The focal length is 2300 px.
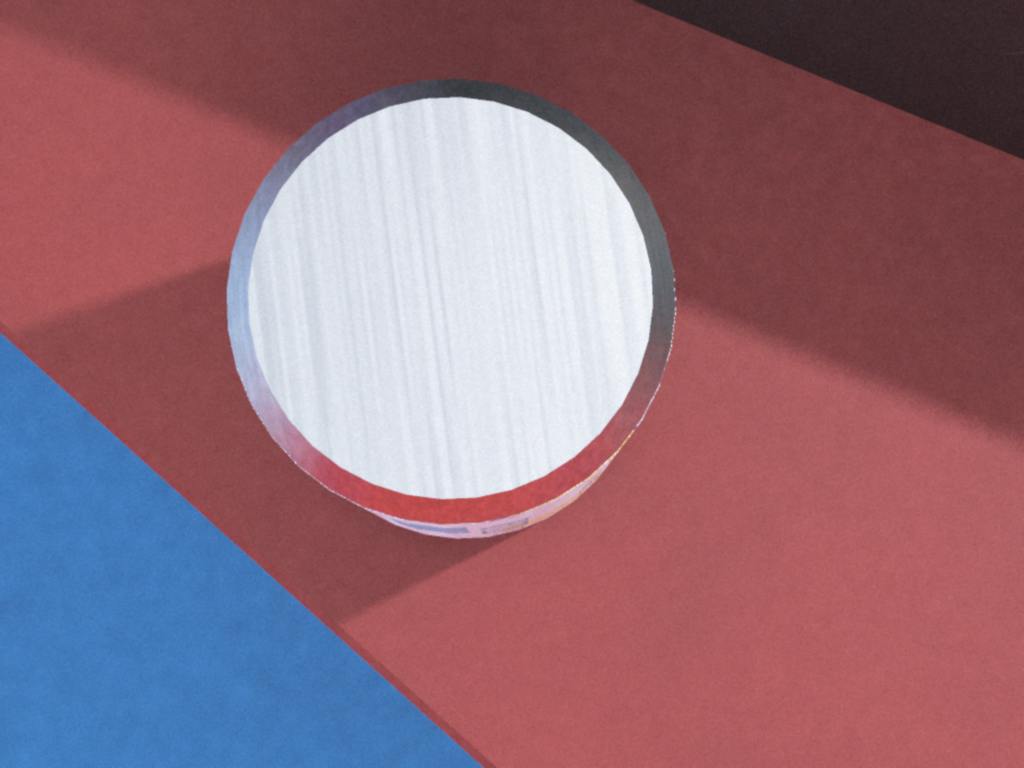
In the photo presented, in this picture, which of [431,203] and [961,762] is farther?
[961,762]

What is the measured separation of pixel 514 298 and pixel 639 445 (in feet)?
0.375

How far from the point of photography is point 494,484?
14.62 inches

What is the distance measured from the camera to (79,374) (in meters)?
0.484

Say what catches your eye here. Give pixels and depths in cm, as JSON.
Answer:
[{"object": "can", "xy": [452, 305], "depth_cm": 37.4}]

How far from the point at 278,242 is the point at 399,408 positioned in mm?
34

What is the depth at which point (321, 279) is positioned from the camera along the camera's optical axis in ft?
1.229

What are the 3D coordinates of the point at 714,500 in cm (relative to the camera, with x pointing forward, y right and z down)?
(48.1, 4.2, 2.4)

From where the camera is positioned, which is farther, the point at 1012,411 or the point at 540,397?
the point at 1012,411

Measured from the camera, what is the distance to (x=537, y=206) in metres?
0.375

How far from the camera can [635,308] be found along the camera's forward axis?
14.72 inches

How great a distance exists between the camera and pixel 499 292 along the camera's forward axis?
37.4 cm

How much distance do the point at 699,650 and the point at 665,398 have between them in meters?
0.053

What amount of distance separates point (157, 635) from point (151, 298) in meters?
0.812

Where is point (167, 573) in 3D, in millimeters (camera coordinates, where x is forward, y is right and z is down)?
(1275, -191, 105)

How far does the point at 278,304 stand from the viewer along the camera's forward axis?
1.227 ft

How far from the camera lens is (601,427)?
0.372m
